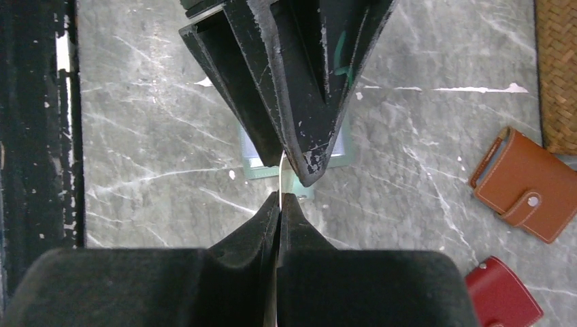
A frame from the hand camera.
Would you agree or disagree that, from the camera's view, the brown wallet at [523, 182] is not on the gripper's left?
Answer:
agree
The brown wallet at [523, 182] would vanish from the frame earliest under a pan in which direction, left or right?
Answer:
left
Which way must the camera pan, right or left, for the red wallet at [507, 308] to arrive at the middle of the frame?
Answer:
right
